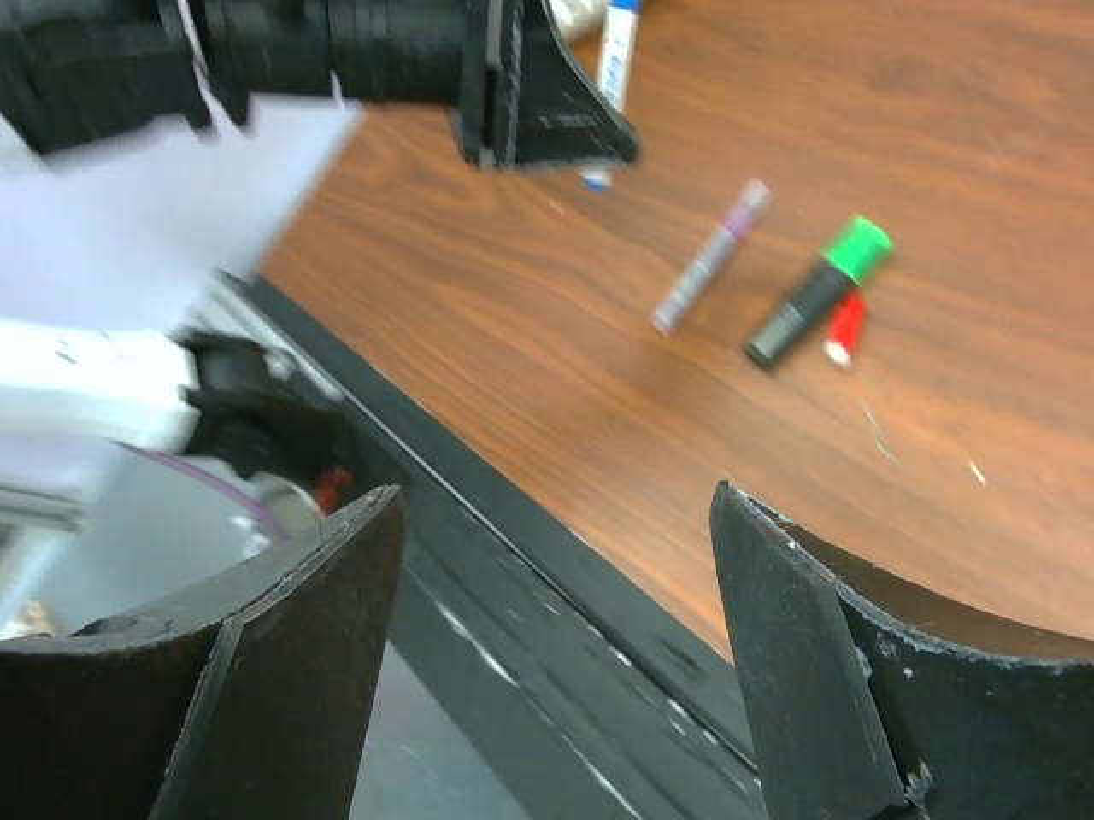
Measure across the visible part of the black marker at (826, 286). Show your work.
Physical span ≈ 10.6 cm
Edges: (760, 365), (877, 227)
Span in the image = sqrt((877 - 760)^2 + (365 - 227)^2) = 181 px
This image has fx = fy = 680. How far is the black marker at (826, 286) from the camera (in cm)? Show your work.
Depth = focal length * physical span / span in the image = 680 * 10.6 / 181 = 39.8 cm
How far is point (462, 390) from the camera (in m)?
0.53
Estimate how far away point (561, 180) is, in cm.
54.7
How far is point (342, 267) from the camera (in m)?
0.64
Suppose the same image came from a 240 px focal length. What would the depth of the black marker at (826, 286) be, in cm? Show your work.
Depth = focal length * physical span / span in the image = 240 * 10.6 / 181 = 14.1 cm
